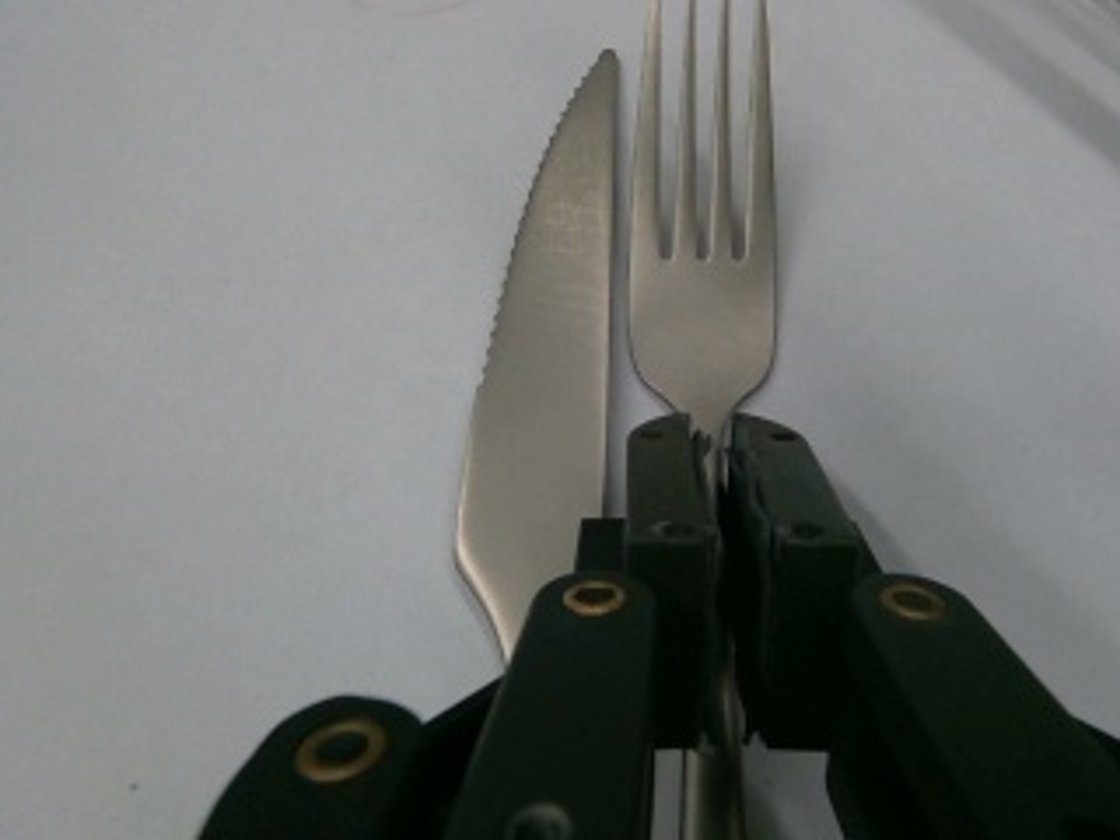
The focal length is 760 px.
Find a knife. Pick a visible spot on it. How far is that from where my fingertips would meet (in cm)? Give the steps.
Where the fingertips would meet: pixel (693, 463), depth ≈ 11.2 cm
Knife: pixel (537, 428), depth ≈ 11.3 cm
Ahead = object depth − fingertip depth = 11.3 − 11.2 = 0.1 cm
Right of the fingertips ≈ -2.3 cm
Down from the fingertips ≈ -0.5 cm
Distance = √(ahead² + right² + down²) = √(0.1² + (-2.3)² + (-0.5)²) = 2.4 cm
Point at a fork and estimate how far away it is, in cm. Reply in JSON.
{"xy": [701, 323], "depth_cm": 11.6}
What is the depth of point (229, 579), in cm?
10.9
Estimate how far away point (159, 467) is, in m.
0.12
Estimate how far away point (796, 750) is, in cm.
7.5
